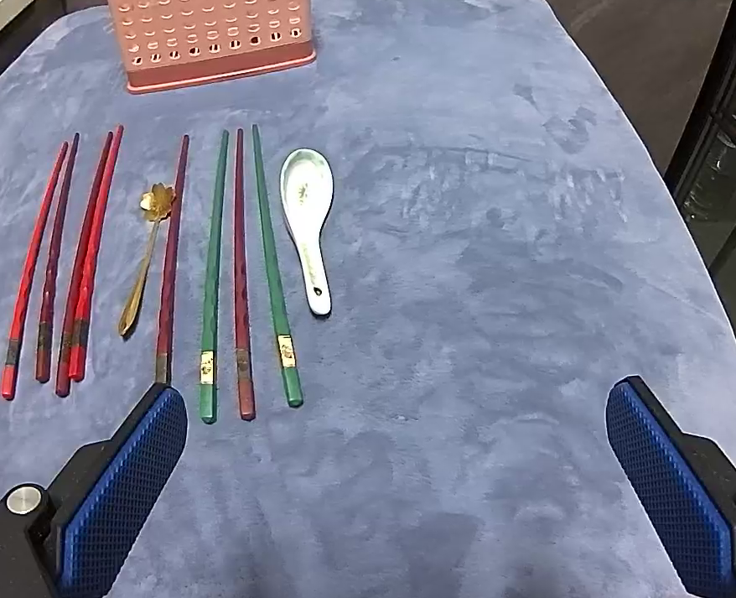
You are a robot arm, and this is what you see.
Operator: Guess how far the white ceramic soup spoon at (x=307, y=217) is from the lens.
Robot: Close to 32.6 cm.
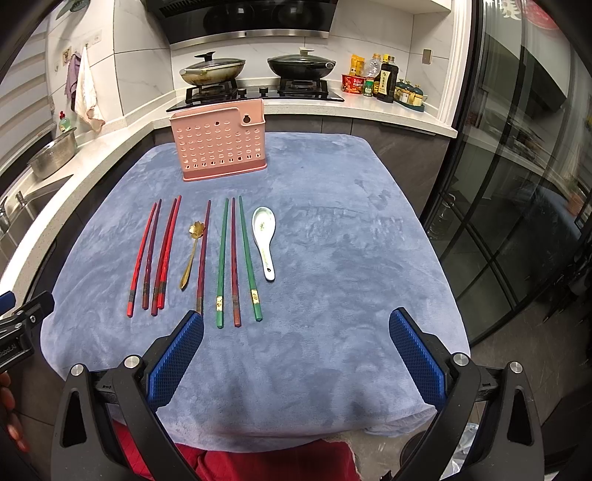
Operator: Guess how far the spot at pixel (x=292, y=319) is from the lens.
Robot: Close to 25.3 cm.
